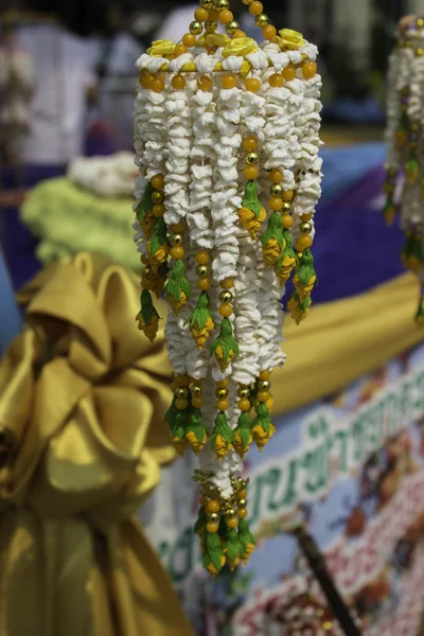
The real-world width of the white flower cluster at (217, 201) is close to 114 mm.
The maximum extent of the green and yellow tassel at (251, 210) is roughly 36 mm.
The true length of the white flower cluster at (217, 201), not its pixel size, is 285 mm.
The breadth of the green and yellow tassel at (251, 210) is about 17 mm.
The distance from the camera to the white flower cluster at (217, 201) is 736 mm.
